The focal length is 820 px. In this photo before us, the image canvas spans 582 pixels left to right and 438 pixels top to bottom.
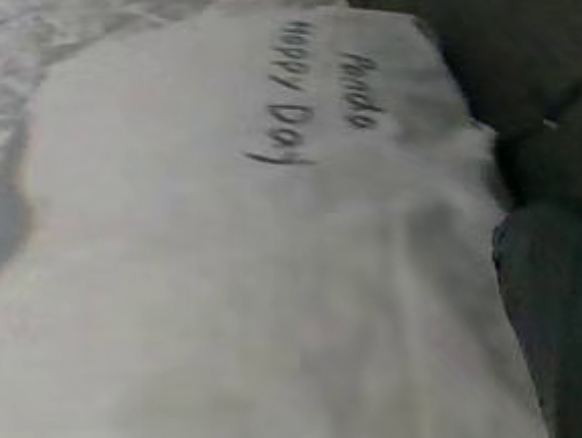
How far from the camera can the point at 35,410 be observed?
318mm

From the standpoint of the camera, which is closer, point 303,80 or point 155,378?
point 155,378

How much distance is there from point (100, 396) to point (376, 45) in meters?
0.294

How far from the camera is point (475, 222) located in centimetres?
39.7

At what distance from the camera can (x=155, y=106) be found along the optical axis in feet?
1.519

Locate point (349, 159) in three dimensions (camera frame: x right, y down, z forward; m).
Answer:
(0.028, -0.030, 0.413)

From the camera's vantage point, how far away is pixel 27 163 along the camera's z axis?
49.1 centimetres

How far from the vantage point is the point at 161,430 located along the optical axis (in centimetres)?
31.2

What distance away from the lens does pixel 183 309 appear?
0.350 m

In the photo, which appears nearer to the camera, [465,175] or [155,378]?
[155,378]

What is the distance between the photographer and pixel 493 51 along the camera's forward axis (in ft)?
1.655

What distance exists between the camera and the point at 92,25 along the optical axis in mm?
830

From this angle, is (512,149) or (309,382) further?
(512,149)

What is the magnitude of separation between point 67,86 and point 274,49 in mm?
149

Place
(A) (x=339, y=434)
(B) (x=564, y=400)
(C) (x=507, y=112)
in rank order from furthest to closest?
(C) (x=507, y=112)
(A) (x=339, y=434)
(B) (x=564, y=400)

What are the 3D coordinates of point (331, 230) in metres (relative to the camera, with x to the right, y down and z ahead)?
(0.017, 0.005, 0.374)

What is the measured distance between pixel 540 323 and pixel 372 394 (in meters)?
0.222

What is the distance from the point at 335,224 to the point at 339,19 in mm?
210

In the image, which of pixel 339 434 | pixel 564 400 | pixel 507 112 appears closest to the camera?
pixel 564 400

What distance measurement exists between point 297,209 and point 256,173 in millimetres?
34

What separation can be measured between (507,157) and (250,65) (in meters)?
0.155

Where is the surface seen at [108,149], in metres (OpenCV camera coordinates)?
(-0.099, -0.038, 0.438)

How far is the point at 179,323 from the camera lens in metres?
0.345
